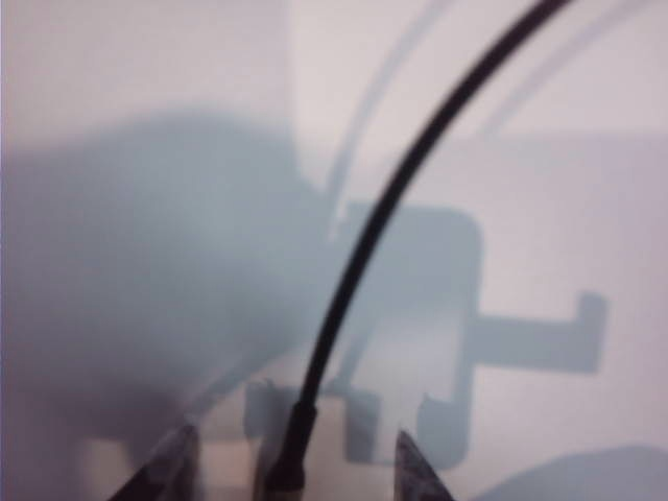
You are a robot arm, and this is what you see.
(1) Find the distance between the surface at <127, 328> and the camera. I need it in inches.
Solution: The camera is 4.7 inches from the surface at <127, 328>.
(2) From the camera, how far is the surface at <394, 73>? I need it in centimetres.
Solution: The surface at <394, 73> sits about 10.2 centimetres away.
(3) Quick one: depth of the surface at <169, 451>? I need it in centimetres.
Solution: 8.3 centimetres.
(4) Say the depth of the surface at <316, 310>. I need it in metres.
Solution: It's 0.115 metres away.
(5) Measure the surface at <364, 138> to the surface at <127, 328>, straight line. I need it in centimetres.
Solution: Around 7.5 centimetres, point to point.
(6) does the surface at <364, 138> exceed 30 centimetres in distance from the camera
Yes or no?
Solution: No.
